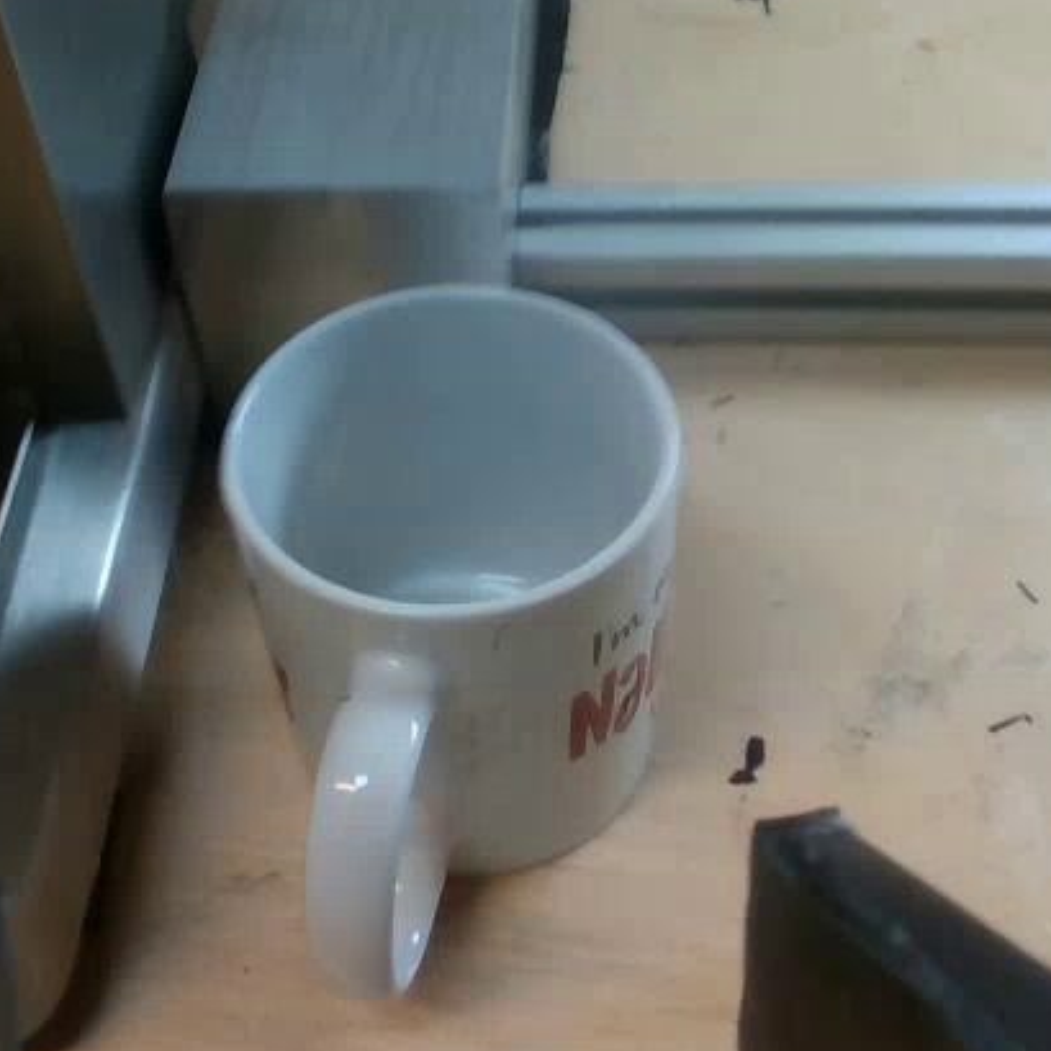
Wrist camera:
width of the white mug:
72 mm
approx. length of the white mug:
118 mm
